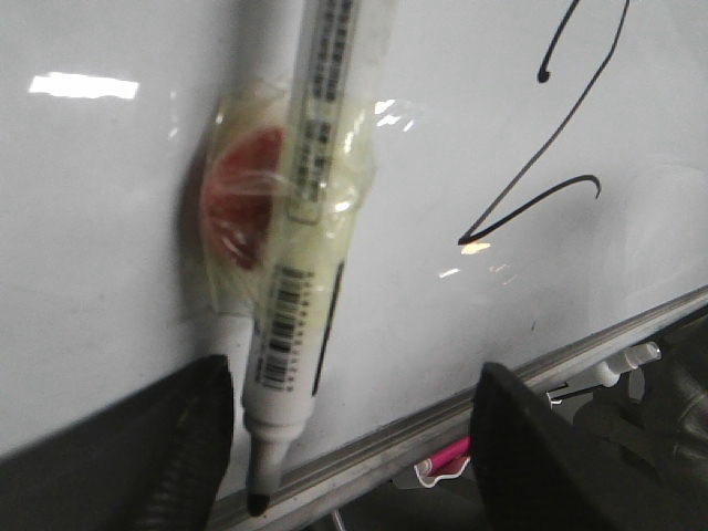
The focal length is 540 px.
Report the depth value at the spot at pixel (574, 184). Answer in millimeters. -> 225
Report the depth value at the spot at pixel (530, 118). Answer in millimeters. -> 184
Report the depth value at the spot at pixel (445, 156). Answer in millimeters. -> 159
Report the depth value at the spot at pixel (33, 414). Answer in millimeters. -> 100
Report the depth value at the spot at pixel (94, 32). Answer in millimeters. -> 85
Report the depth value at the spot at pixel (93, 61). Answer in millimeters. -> 87
